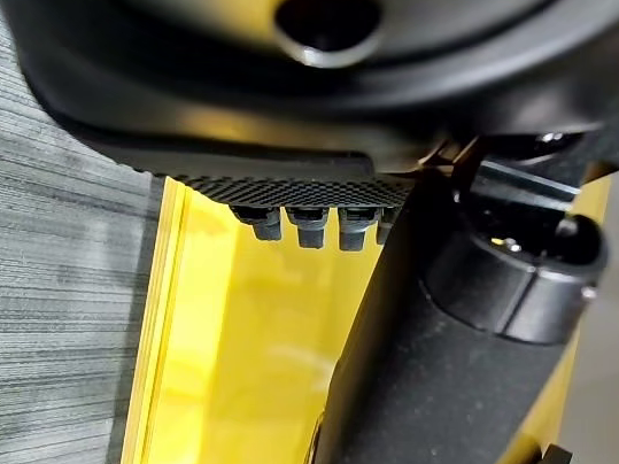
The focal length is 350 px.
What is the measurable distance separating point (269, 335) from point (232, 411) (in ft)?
0.431

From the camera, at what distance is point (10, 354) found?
21.15 inches

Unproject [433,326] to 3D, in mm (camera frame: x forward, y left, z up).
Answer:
(63, -24, -18)

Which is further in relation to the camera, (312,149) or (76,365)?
(76,365)

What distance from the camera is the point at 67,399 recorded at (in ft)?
1.912

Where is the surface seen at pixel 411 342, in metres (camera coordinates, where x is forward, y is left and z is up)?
(0.066, -0.020, -0.022)

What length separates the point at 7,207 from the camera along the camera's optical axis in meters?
0.531

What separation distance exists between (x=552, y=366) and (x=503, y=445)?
21mm

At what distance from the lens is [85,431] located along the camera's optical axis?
0.599 m

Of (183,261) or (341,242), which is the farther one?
(183,261)

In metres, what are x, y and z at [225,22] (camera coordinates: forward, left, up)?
(0.049, 0.011, 0.027)

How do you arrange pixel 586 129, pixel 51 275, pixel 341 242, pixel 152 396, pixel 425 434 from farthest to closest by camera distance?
pixel 51 275 → pixel 152 396 → pixel 341 242 → pixel 425 434 → pixel 586 129

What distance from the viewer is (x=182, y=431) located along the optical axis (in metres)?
0.502

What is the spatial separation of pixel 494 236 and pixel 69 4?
0.069 meters

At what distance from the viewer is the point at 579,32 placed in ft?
0.129

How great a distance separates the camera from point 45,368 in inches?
22.20

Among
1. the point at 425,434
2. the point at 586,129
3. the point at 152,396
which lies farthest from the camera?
the point at 152,396

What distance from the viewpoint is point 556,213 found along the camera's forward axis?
0.195 feet

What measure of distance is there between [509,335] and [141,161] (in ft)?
0.251

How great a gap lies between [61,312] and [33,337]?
0.048 m

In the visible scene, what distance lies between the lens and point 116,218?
0.620 metres

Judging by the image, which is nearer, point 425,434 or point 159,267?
point 425,434

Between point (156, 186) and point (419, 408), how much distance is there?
668 millimetres
